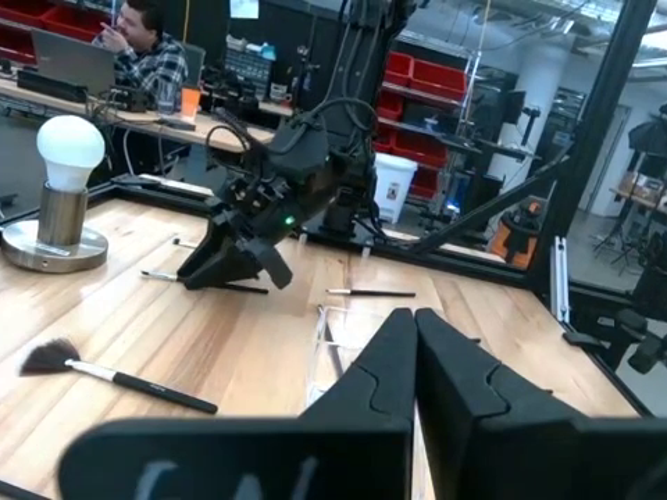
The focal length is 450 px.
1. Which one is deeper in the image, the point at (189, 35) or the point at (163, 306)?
The point at (189, 35).
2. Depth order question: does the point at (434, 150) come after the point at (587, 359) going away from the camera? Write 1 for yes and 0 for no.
1
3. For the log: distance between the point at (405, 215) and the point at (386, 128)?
0.84 m.
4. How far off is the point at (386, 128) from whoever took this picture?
4.23 m.
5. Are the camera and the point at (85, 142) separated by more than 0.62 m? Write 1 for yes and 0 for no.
0
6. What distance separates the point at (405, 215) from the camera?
4.24 m.
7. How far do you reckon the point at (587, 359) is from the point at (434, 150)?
3.80 m.
